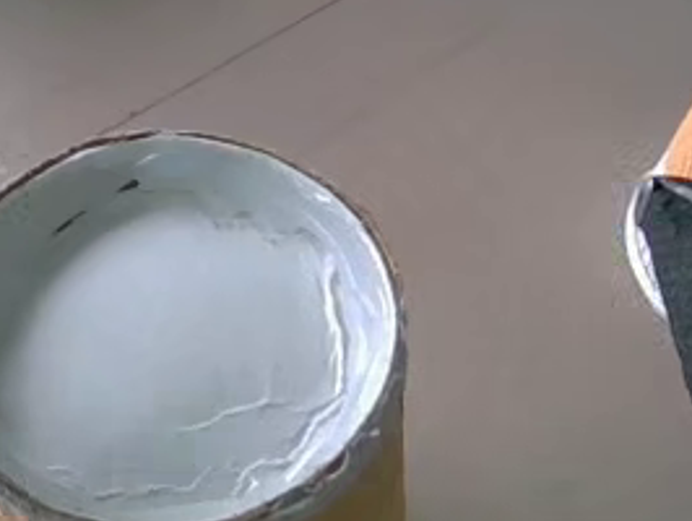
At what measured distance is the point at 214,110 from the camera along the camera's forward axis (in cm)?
26.5

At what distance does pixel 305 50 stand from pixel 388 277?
178 millimetres

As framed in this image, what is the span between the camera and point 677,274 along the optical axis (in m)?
0.104

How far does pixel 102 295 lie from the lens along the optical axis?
115mm

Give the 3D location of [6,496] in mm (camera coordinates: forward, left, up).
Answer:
(99, 33, -23)

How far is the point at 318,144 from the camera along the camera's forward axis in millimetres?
260

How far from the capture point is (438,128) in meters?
0.265

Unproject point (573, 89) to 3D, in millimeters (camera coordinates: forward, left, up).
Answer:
(278, -59, 45)

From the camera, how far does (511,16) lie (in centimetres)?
30.0

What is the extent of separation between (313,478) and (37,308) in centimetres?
3.6

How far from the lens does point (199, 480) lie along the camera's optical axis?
0.101m

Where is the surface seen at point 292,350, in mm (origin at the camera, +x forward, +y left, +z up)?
(112, 6, -10)

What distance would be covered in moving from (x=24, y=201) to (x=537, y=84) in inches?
7.40

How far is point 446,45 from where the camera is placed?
0.290 metres

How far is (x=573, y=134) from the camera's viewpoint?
0.871 feet
